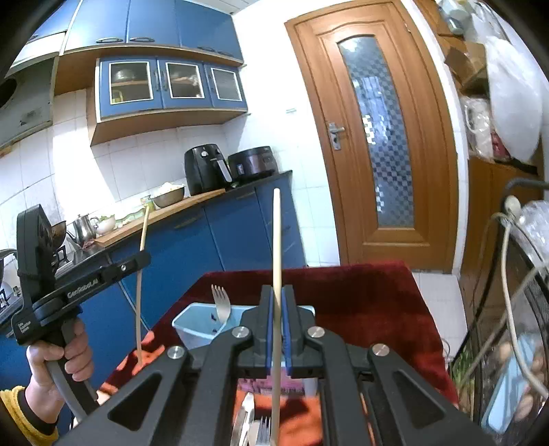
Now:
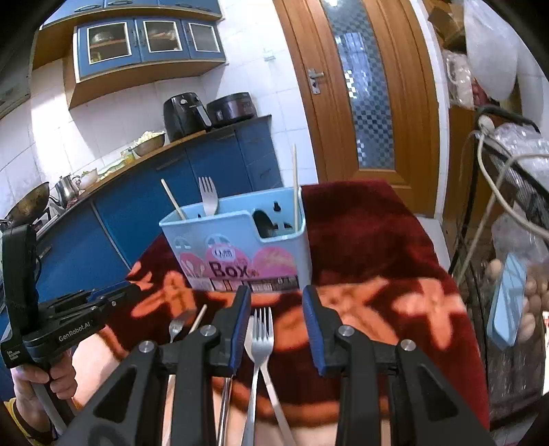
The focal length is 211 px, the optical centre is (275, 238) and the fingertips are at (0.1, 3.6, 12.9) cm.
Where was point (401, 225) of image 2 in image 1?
[416, 328]
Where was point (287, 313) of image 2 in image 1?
[290, 419]
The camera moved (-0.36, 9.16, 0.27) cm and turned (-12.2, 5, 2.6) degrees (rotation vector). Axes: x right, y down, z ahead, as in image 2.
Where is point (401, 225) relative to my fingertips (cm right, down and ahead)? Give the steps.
Match in image 1: (416, 328)
Lens distortion: too large to triangulate
Depth by eye ≈ 28.4 cm
Right of the camera ≈ 19.6 cm
Down from the camera ≈ -2.0 cm
Offset = (right, down, depth) - fingertips = (19.6, -2.0, 28.4) - (0.1, 3.6, 12.9) = (19.5, -5.6, 15.5) cm
Would the fingertips close on that exact spot? no
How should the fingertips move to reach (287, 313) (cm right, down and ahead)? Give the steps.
Match in image 1: (290, 419)
Lens distortion: too large to triangulate
Depth by eye ≈ 22.5 cm
Right of the camera ≈ 1.3 cm
Down from the camera ≈ 8.4 cm
Offset = (right, down, depth) - fingertips = (1.3, 8.4, 22.5) - (0.1, 3.6, 12.9) = (1.2, 4.8, 9.6) cm
Would the fingertips close on that exact spot? no
